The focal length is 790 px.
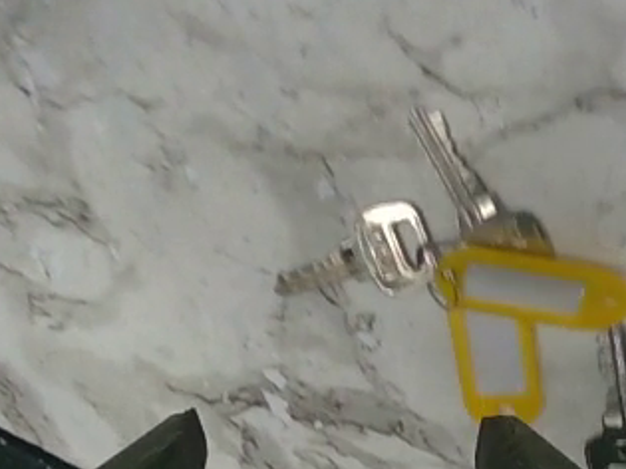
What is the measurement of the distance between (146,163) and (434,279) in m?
0.098

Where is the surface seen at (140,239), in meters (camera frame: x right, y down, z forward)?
(-0.055, 0.002, 0.256)

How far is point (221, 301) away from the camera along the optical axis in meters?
0.250

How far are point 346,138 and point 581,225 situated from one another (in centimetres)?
6.5

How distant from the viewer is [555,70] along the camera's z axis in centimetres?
18.2

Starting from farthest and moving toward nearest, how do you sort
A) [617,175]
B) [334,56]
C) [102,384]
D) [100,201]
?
[102,384], [100,201], [334,56], [617,175]

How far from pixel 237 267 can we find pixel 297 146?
1.79 inches

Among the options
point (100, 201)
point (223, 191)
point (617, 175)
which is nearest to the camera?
point (617, 175)

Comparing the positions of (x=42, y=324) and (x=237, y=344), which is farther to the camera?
(x=42, y=324)

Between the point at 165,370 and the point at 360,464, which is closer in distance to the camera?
the point at 360,464

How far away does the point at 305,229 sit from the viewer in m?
0.227

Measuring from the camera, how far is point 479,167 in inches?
7.76

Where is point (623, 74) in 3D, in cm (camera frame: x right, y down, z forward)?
(7.0, -3.6, 17.5)

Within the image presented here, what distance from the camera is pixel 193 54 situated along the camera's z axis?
22.4cm

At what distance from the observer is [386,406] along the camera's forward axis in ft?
0.771

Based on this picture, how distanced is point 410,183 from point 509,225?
1.13 inches

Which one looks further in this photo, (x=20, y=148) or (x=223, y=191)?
(x=20, y=148)

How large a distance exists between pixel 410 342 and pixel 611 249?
0.208 feet

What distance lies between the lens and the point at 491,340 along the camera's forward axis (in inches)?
8.23

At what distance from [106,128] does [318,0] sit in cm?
8.2

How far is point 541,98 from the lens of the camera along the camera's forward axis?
0.607ft

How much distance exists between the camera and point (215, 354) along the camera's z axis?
259mm

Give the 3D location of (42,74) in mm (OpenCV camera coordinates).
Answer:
(-81, -48, 251)
